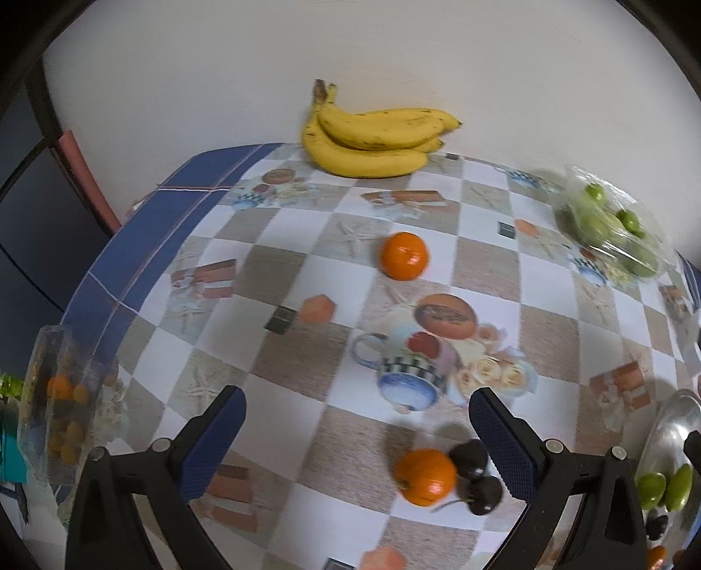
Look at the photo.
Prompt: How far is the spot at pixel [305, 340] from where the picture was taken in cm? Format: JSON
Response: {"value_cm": 20.7}

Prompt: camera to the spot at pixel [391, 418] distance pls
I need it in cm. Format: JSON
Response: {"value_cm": 17.2}

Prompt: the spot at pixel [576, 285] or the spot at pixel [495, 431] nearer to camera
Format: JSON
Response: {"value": "spot at pixel [495, 431]"}

